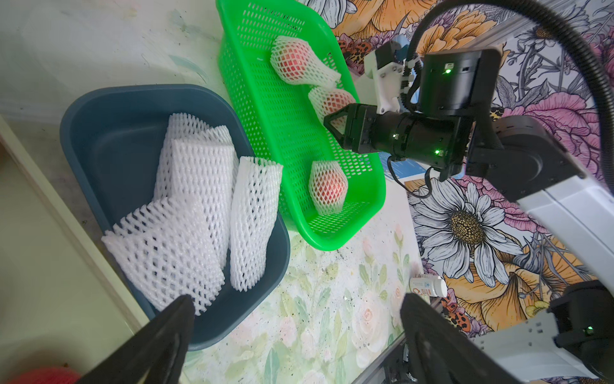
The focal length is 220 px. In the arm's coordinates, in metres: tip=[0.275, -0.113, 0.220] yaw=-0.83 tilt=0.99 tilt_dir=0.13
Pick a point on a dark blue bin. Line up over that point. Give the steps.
Dark blue bin: at (109, 116)
Going straight down, the gripper lands at: (201, 280)
Error right in the image ≈ -0.090 m
Error up in the image ≈ 0.146 m
Image right, in the arm's axes = (cos(yaw), sin(yaw)) = (cos(-0.83), sin(-0.83)) = (0.675, -0.738)
Image up, in the arm's axes = (-sin(yaw), cos(yaw)) = (0.738, 0.675)
Move = error right · image right + error up · image up = -0.090 · (0.675, -0.738) + 0.146 · (0.738, 0.675) = (0.047, 0.165) m
New position = tip + move = (0.275, -0.113) + (0.047, 0.165) = (0.322, 0.052) m
Length of the move = √(0.047² + 0.165²) = 0.172 m
Lined up before the move (within 0.02 m)? 0.172 ≥ 0.02, so no
